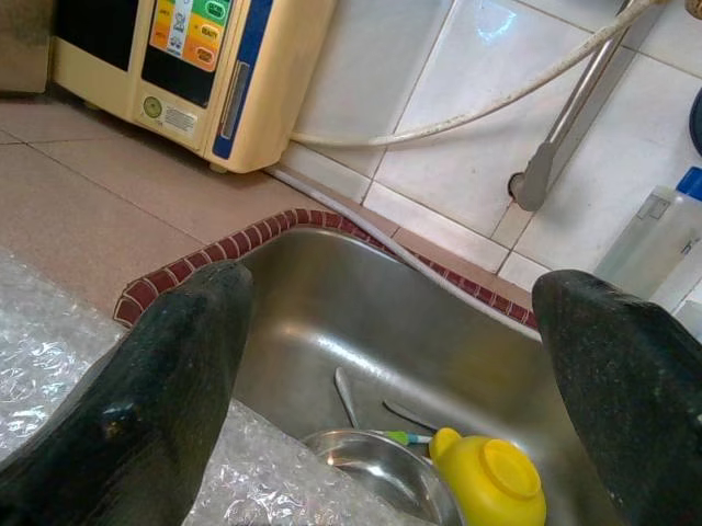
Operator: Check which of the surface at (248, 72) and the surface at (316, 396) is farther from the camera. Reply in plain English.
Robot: Between the surface at (248, 72) and the surface at (316, 396), the object deeper in the scene is the surface at (316, 396).
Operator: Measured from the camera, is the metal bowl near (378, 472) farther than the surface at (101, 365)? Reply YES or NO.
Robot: YES
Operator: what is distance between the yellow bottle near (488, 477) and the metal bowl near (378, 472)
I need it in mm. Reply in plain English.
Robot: The straight-line distance between the yellow bottle near (488, 477) and the metal bowl near (378, 472) is 100 millimeters.
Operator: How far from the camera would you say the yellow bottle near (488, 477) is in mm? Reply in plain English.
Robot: The camera is separated from the yellow bottle near (488, 477) by 393 millimeters.
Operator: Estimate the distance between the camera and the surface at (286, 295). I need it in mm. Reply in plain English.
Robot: As far as I can tell, the surface at (286, 295) is 485 millimeters from the camera.
